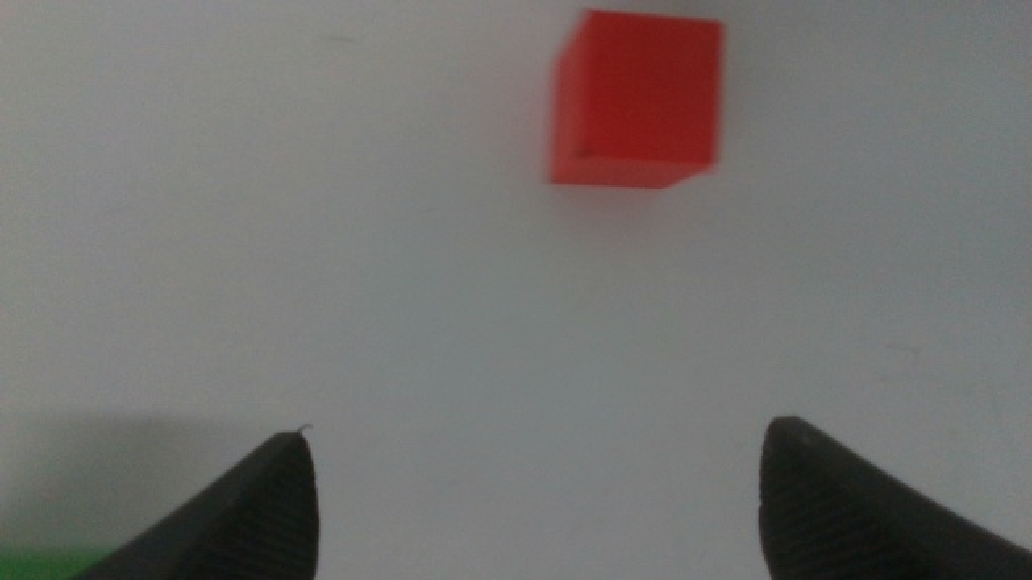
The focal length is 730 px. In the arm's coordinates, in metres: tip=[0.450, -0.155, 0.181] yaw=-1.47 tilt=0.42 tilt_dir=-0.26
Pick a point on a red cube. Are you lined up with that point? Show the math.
Red cube: at (636, 134)
Going straight down, the gripper lands at: (465, 373)
Offset right in the image ≈ 0.053 m
Offset up in the image ≈ 0.080 m
Image right, in the arm's axes = (cos(yaw), sin(yaw)) = (cos(-1.47), sin(-1.47)) = (0.101, -0.995)
Image up, in the arm's axes = (-sin(yaw), cos(yaw)) = (0.995, 0.101)
Move = offset right × image right + offset up × image up = 0.053 × (0.101, -0.995) + 0.080 × (0.995, 0.101) = (0.085, -0.045) m
New position = tip + move = (0.450, -0.155) + (0.085, -0.045) = (0.535, -0.200) m
Distance to move = √(0.085² + (-0.045)²) = 0.096 m
Lined up (within 0.02 m)? 0.096 ≥ 0.02, so no
